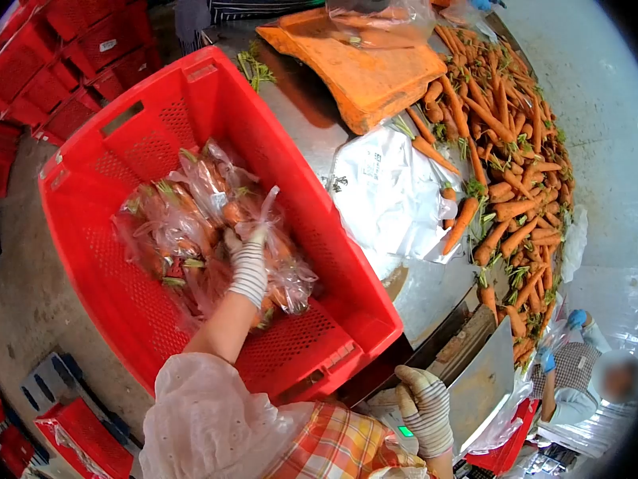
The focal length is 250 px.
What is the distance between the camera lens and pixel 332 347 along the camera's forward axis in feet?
1.319

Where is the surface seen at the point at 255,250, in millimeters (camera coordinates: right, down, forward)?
(-105, 18, 395)

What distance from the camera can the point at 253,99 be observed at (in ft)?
1.072

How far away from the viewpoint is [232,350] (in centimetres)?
31.9

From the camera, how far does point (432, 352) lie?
0.468 meters

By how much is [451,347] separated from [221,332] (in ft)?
1.369

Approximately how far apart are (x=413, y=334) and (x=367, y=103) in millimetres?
427

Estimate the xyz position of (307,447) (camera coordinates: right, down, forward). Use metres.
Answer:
(-0.007, 0.186, 0.160)

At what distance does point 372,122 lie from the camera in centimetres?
36.2

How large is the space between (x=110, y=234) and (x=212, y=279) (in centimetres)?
26.8

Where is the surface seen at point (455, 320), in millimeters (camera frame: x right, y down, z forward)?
(322, 187, 488)

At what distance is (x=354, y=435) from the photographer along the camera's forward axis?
7.84 inches

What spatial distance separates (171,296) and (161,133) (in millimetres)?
400

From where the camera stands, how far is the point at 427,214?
43.7 cm

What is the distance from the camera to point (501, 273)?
55.0cm

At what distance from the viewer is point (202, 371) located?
0.740ft
